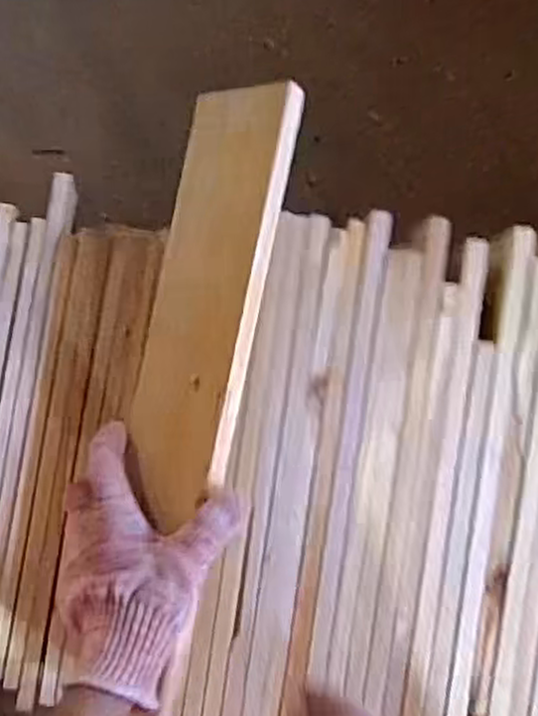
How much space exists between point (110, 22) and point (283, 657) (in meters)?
0.969

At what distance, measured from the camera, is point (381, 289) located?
66.8 centimetres

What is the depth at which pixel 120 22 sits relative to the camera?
114.3 cm

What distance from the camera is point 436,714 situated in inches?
25.69

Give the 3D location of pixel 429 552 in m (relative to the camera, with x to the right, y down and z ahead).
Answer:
(0.134, 0.169, 0.659)

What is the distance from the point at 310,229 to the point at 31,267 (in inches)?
11.36

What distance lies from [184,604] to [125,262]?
406mm

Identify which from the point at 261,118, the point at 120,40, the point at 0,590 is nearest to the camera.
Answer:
the point at 261,118

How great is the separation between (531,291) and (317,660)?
36.9 cm

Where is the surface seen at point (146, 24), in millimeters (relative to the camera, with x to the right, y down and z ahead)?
(-197, -521, 1144)

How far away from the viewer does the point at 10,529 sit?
72.6 cm

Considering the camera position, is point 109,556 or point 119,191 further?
point 119,191

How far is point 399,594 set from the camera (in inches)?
25.83

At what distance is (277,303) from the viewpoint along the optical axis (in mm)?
670

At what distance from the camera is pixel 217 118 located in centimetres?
50.7

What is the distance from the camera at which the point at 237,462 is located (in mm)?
659

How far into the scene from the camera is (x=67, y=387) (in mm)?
739

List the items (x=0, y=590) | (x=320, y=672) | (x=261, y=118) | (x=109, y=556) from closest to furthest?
(x=109, y=556), (x=261, y=118), (x=320, y=672), (x=0, y=590)

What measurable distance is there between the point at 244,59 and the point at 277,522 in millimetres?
808

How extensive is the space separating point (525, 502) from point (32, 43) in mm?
997

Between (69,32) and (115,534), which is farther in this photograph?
(69,32)

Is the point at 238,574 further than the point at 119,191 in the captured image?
No

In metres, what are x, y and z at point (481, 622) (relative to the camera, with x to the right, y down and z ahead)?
(0.177, 0.227, 0.660)
